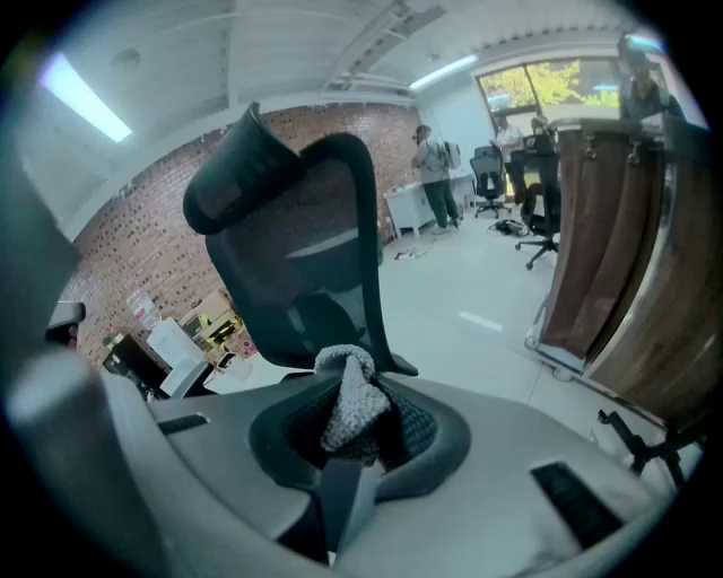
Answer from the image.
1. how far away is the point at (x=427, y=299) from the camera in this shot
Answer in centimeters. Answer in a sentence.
Seen from the camera, the point at (x=427, y=299) lies at a depth of 133.1 cm.
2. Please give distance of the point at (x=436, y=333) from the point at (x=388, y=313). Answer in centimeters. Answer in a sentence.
The estimated distance from the point at (x=388, y=313) to the point at (x=436, y=333) is 43.9 cm.
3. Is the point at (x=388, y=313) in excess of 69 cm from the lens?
Yes
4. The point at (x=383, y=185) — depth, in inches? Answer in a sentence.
The point at (x=383, y=185) has a depth from the camera of 97.7 in.
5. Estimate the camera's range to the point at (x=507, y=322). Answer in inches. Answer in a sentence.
The point at (x=507, y=322) appears at a camera distance of 33.9 in.
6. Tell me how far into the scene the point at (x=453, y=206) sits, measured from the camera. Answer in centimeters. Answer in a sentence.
The depth of the point at (x=453, y=206) is 226.0 cm.
